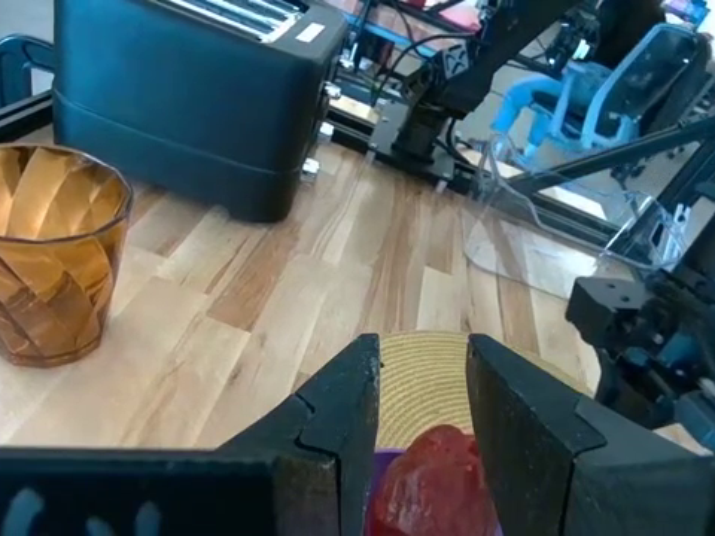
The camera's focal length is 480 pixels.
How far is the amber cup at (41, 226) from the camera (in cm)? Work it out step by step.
Physical size ≈ 13.3 cm
Edge pixels: (5, 146), (96, 347)
Apparent size = sqrt((96 - 5)^2 + (347 - 146)^2) = 221 px
Distance = focal length * physical size / apparent size = 480 * 13.3 / 221 = 28.9 cm
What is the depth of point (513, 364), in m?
0.088
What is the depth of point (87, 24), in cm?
38.0
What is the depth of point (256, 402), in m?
0.340
